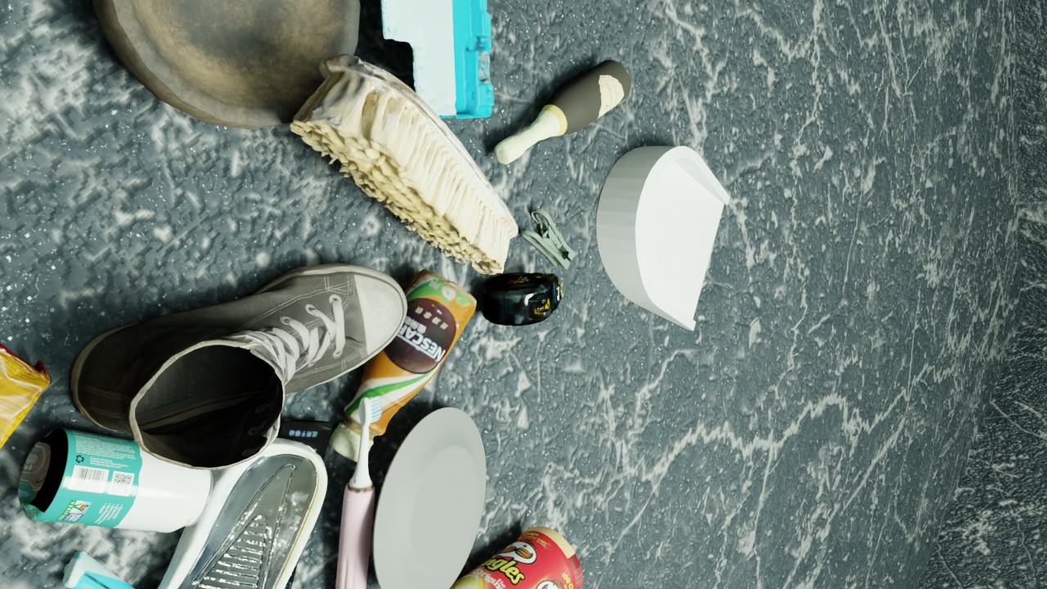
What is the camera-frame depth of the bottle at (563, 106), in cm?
73.6
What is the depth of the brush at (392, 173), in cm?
56.1
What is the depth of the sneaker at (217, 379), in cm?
50.6
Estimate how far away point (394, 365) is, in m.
0.600
